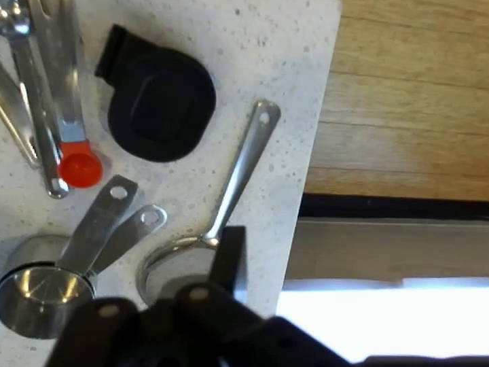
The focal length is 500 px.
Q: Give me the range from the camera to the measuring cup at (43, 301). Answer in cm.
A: About 30.2 cm.
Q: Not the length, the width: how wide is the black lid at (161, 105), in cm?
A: About 5.8 cm.
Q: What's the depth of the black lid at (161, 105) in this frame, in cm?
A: About 27.3 cm.
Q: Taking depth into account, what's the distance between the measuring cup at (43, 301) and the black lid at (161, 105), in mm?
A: About 141 mm.
